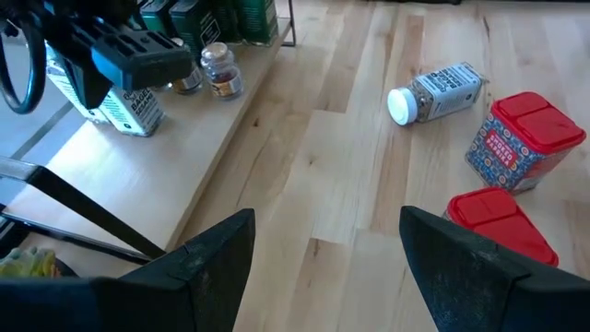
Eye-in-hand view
The remaining forward travel before the fingers are even with the red lid seen at (536, 121) is 16 cm.
The remaining forward travel before the fingers are even with the small jar seen at (218, 61) is 26 cm.
The remaining forward travel before the fingers are even with the red paprika tin seen at (527, 137) is 15 cm.
The arm's lateral step to align the jaws with the red lid seen at (536, 121) is 20 cm right.
To grasp the small jar seen at (218, 61), the jaws have to slide left.
The end-effector-frame vertical offset from the gripper line to the small jar seen at (218, 61) comes out to 5 cm up.
The arm's lateral step to align the jaws with the red paprika tin seen at (527, 137) is 19 cm right.
